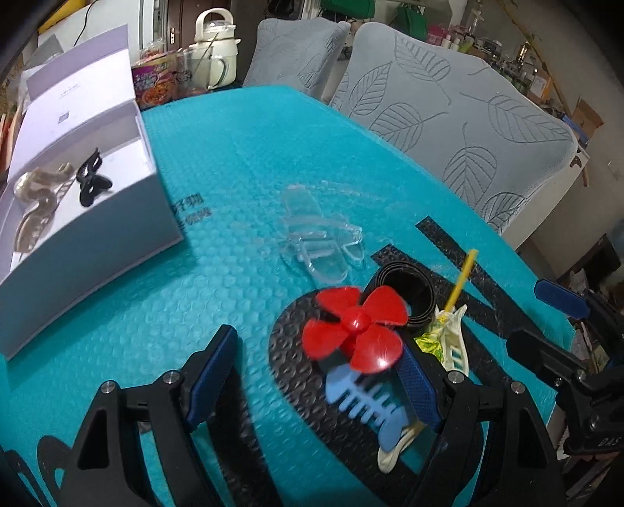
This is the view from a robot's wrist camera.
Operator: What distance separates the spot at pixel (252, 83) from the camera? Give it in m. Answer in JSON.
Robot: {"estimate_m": 0.654}
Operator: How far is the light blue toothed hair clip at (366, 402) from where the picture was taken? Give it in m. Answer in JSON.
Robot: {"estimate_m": 0.104}
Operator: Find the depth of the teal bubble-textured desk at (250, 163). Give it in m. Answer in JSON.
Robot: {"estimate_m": 0.209}
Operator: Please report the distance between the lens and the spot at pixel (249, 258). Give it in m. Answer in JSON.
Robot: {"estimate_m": 0.150}
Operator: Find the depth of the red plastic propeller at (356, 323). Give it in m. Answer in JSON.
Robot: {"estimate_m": 0.105}
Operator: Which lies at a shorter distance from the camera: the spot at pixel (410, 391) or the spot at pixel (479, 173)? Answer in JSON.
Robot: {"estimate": "spot at pixel (410, 391)"}
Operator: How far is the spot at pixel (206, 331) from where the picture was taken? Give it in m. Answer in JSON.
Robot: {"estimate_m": 0.119}
